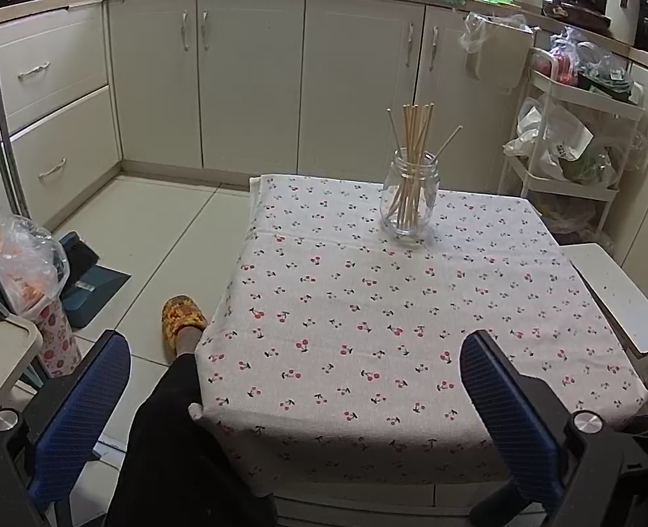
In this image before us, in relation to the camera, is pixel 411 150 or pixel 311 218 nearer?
pixel 411 150

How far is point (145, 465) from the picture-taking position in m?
0.323

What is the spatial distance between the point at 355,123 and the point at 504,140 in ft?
1.707

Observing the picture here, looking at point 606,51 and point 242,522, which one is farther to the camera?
point 606,51

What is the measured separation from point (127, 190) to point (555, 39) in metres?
1.616

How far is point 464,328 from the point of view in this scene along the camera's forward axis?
0.484 meters

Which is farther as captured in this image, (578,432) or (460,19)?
(460,19)

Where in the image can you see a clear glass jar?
[409, 200]

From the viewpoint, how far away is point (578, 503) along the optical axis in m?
0.052

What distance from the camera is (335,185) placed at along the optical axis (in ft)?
2.442

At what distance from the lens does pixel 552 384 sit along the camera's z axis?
411 mm

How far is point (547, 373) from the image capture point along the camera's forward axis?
0.425 metres

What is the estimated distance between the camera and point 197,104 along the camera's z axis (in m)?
1.359

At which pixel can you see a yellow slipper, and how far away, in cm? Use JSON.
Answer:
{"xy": [182, 319], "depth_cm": 94.7}

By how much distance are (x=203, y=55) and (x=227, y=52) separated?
0.091m

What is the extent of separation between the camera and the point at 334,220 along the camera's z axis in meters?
0.654

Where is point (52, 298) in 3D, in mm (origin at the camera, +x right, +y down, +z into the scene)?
(-521, 81, 671)

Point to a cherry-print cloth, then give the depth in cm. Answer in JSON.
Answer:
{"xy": [402, 319], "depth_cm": 49.2}

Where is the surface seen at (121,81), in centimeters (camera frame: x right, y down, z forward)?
(-77.3, -68.5, 132.3)

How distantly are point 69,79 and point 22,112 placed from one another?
0.248 metres
